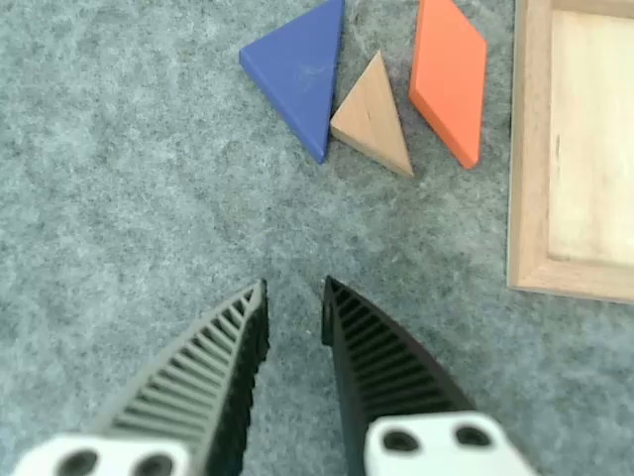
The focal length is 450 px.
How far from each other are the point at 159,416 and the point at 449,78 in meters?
0.137

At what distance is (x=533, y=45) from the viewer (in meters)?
0.164

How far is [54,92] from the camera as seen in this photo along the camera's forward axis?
0.163m

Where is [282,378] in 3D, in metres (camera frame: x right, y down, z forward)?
(-0.010, 0.045, 0.144)

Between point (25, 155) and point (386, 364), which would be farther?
point (25, 155)

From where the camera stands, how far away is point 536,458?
14.1 cm

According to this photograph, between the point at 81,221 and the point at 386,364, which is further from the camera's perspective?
the point at 81,221

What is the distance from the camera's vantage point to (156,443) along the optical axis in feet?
0.229

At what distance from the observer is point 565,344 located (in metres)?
0.149

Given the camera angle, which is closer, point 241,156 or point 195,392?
point 195,392

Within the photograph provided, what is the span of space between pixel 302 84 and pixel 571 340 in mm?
125

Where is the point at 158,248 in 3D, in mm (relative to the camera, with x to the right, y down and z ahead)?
(-54, 3, 153)

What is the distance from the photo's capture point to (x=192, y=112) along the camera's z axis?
6.43 inches

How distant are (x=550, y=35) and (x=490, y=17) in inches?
0.93

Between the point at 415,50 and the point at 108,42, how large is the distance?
11.3 centimetres

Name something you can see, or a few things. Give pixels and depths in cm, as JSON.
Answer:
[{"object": "navy triangle", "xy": [298, 68], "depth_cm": 15.8}]

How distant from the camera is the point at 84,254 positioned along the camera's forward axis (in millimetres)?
151

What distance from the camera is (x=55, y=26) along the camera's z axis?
0.169 metres
